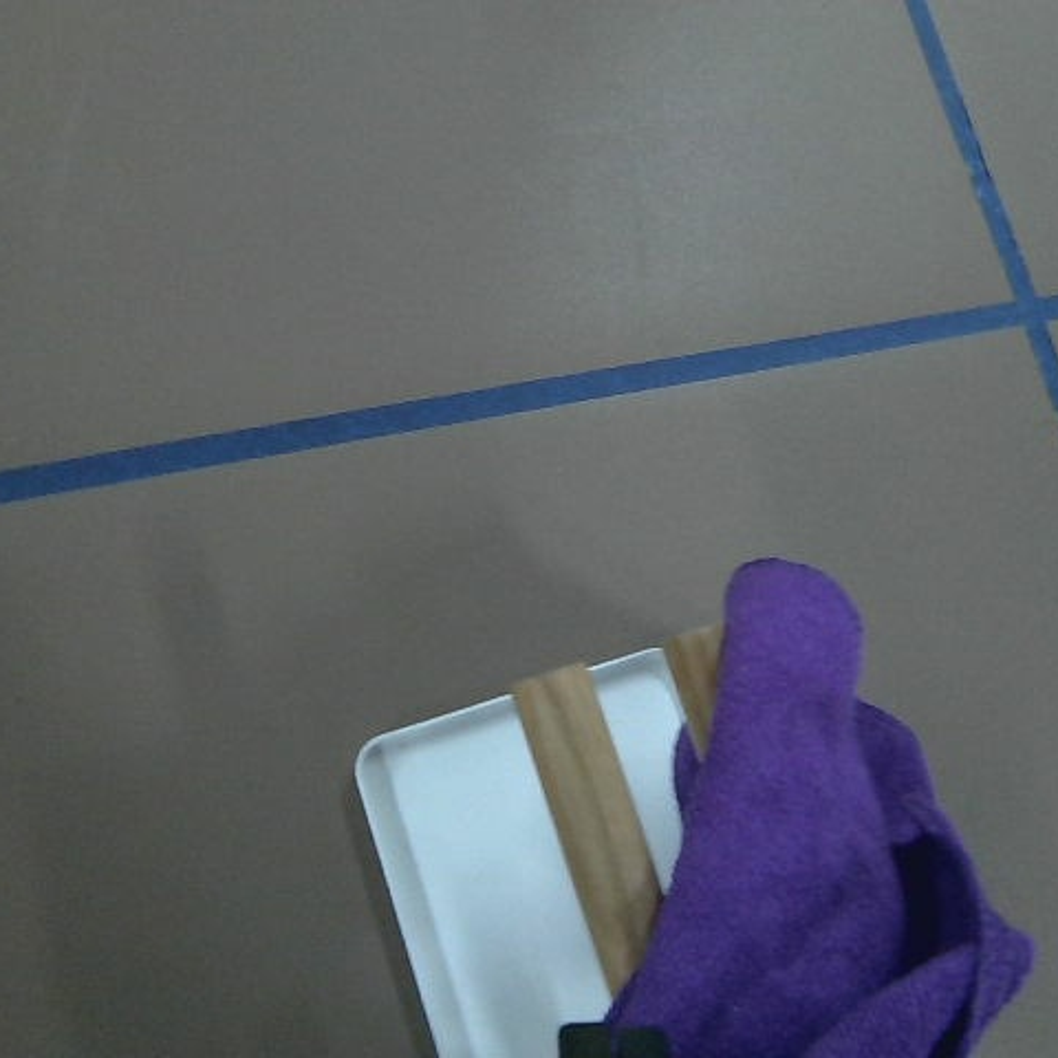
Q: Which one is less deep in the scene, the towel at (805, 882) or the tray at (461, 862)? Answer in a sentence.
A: Between the towel at (805, 882) and the tray at (461, 862), the one more in the foreground is the towel.
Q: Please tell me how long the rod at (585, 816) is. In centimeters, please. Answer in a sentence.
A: In the real world, the longest dimension of the rod at (585, 816) is about 6.2 cm.
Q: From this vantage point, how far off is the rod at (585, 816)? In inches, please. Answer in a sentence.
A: In camera coordinates, the rod at (585, 816) has a depth of 8.6 in.
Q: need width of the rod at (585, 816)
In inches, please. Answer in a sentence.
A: For the rod at (585, 816), the width is 0.7 in.
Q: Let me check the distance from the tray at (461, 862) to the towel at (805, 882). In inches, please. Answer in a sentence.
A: The estimated distance from the towel at (805, 882) to the tray at (461, 862) is 5.3 in.
